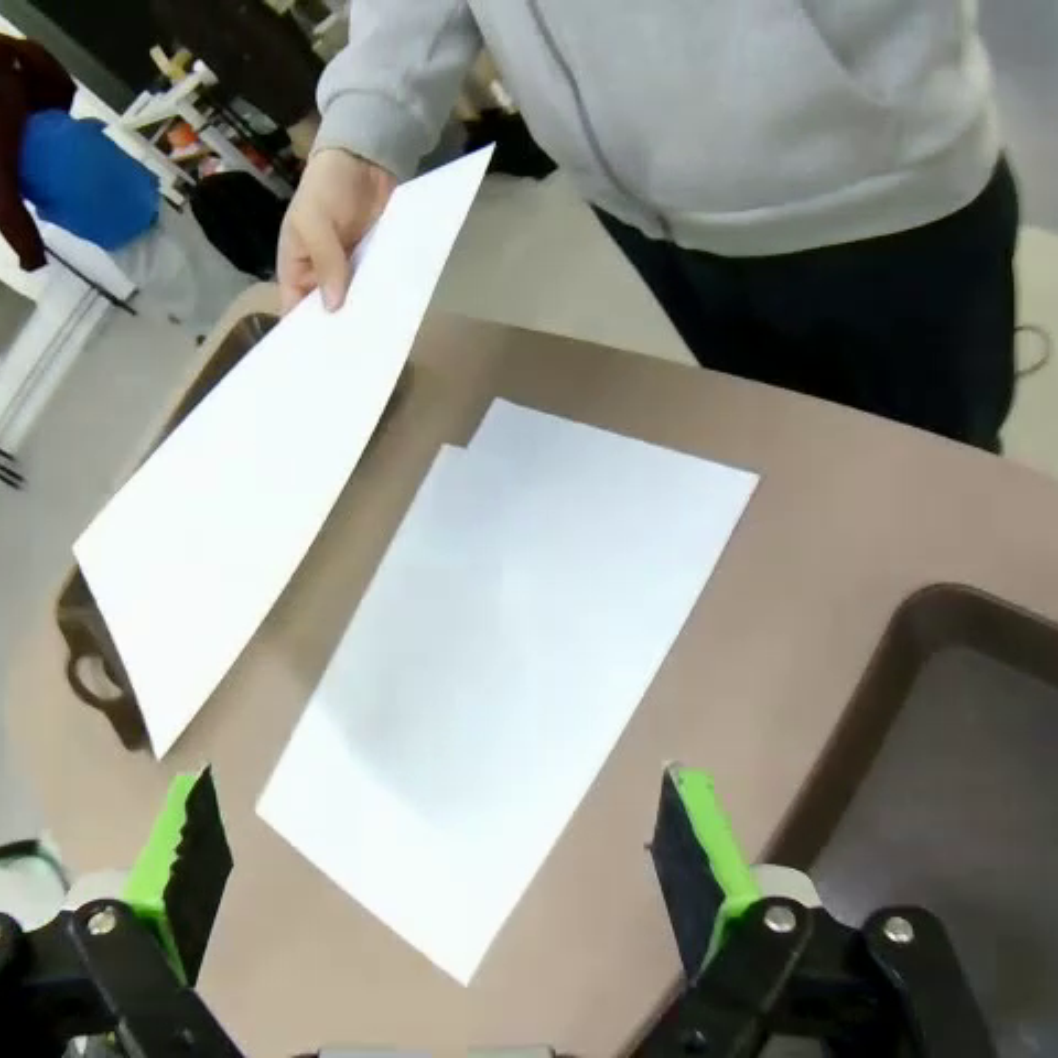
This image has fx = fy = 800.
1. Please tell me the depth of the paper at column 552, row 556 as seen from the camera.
18.7 in
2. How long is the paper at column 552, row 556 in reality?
12.9 in
